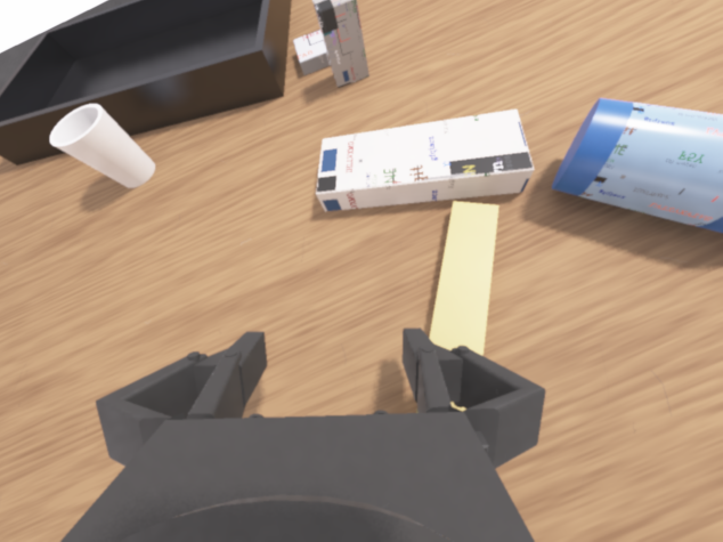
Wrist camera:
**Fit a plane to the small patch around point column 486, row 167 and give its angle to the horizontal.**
~1°

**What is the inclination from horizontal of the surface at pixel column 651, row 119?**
~3°

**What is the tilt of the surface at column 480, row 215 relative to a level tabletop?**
~0°

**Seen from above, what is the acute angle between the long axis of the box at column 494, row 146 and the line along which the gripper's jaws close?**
~3°

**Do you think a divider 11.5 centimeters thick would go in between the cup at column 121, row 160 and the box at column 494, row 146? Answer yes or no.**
Yes

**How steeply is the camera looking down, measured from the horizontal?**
~64°

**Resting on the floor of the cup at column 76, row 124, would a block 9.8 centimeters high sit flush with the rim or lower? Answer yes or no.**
No

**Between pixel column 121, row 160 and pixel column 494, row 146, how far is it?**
~32.4 centimeters

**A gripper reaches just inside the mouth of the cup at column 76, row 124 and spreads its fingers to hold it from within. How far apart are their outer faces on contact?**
~4.5 centimeters

